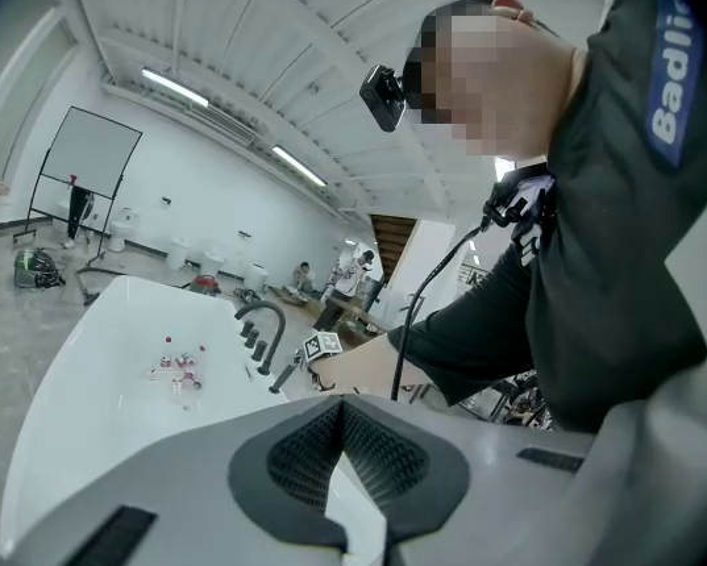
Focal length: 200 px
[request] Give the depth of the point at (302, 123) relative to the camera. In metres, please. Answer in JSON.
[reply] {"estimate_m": 2.57}
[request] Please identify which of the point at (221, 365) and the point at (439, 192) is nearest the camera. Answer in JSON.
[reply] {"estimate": "point at (221, 365)"}
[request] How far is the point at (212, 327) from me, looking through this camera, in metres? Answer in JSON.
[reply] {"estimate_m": 1.12}
